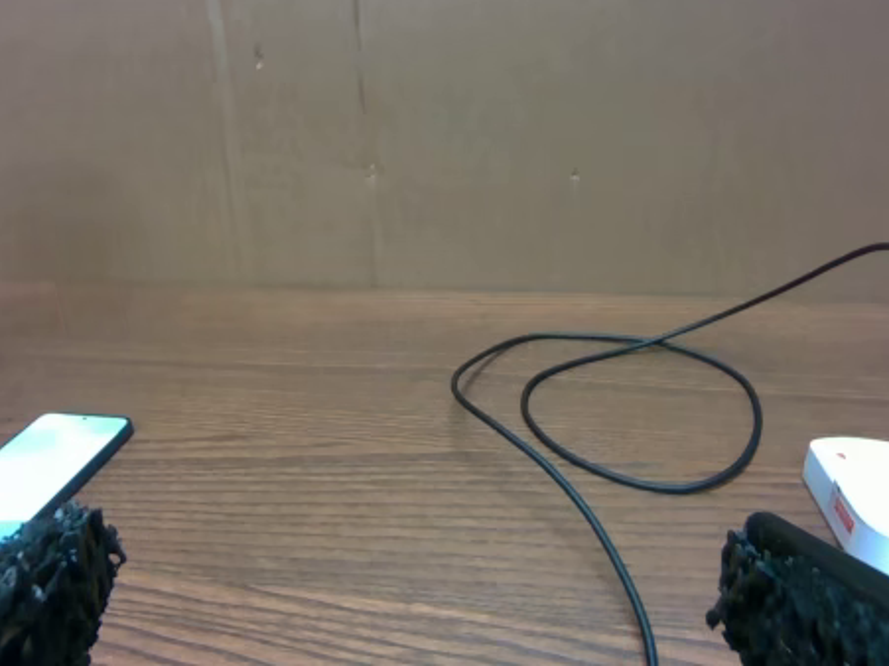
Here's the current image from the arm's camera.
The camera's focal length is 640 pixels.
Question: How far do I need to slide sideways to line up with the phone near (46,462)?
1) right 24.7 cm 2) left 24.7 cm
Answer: 2) left 24.7 cm

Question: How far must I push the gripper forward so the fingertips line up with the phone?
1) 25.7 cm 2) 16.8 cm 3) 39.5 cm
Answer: 1) 25.7 cm

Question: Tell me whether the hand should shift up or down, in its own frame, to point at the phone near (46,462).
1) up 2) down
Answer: 2) down

